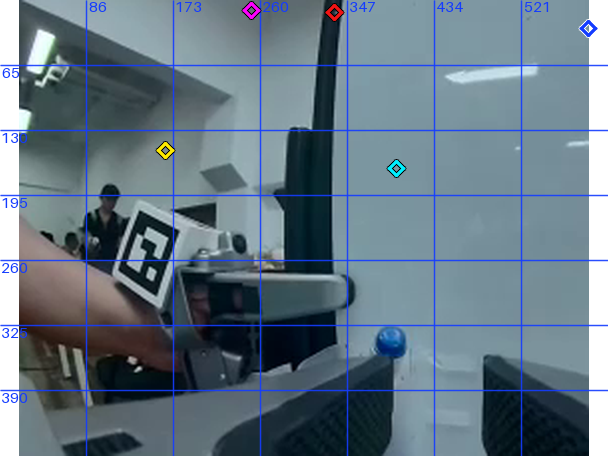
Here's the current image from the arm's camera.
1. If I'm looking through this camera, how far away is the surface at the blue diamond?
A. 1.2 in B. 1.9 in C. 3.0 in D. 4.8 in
D
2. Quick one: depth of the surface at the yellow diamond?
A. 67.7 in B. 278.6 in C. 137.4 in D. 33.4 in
C
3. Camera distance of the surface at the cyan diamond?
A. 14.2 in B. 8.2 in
B
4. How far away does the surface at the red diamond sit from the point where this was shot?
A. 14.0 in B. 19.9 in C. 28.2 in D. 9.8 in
D
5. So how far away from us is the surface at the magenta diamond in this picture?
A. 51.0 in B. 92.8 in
B
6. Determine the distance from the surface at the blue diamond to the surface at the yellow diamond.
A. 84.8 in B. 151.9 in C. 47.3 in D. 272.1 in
B
